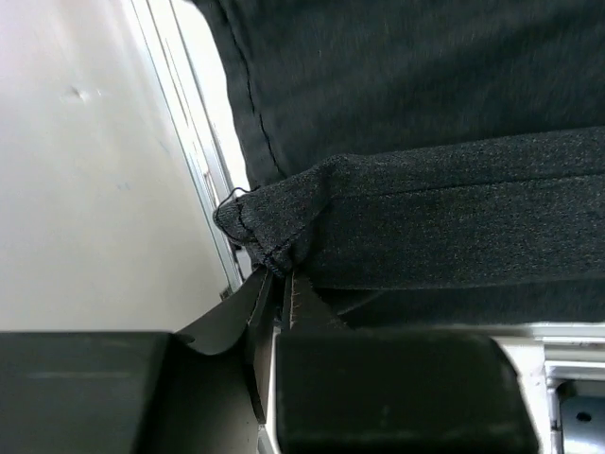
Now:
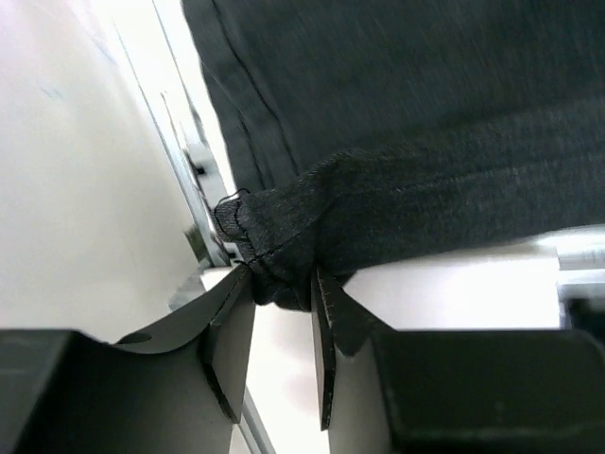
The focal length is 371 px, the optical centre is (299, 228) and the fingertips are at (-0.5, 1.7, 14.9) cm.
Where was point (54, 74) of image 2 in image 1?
[126, 171]
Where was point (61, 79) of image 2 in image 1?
[131, 175]
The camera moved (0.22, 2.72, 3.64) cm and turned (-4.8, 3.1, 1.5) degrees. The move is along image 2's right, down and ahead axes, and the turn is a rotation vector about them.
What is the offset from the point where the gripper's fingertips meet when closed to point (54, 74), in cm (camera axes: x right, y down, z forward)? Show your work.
Same point in image 1: (126, 171)
Lens distortion: small
Corrected for the turn = (126, 171) rotated by (4.8, -3.1, -1.5) degrees = (96, 142)
Disparity in y = 142 − 74 = 68 px
Pixels from centre = 142 − 228 = -86 px
Depth = (focal length × move down − pixels from centre × move ahead) ÷ disparity = (371 × 2.72 − (-86) × 3.64) ÷ 68 = (1009.12 − (-313.04)) ÷ 68 = 1322.16 ÷ 68 = 19.4 cm
Right of the camera ≈ -13.1 cm
Down from the camera ≈ -8.2 cm
From the fingertips = (right, down, depth) − fingertips = (-13.1, -8.2, 19.4) − (-0.5, 1.7, 14.9) = (-12.6, -9.9, 4.5) cm
Between the fingers? no
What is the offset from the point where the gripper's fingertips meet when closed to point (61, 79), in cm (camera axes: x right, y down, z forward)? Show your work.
Same point in image 1: (131, 175)
Lens distortion: small
Corrected for the turn = (131, 175) rotated by (4.8, -3.1, -1.5) degrees = (102, 146)
Disparity in y = 146 − 79 = 67 px
Pixels from centre = 146 − 228 = -82 px
Depth = (focal length × move down − pixels from centre × move ahead) ÷ disparity = (371 × 2.72 − (-82) × 3.64) ÷ 67 = (1009.12 − (-298.48)) ÷ 67 = 1307.6 ÷ 67 = 19.5 cm
Right of the camera ≈ -12.7 cm
Down from the camera ≈ -8.0 cm
From the fingertips = (right, down, depth) − fingertips = (-12.7, -8.0, 19.5) − (-0.5, 1.7, 14.9) = (-12.2, -9.7, 4.6) cm
Between the fingers? no
